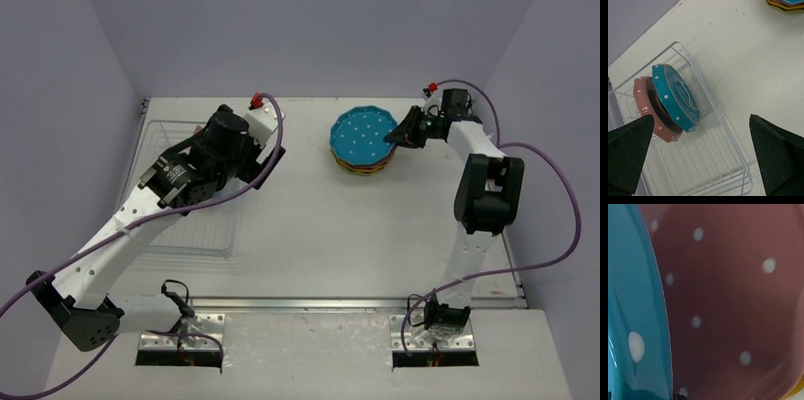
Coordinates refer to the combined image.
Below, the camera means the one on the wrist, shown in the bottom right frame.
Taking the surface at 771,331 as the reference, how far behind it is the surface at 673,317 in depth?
around 40 mm
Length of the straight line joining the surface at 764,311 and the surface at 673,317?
around 56 mm
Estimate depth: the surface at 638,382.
around 110 mm
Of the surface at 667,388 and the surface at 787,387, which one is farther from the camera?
the surface at 787,387
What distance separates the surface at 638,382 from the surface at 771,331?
around 77 mm
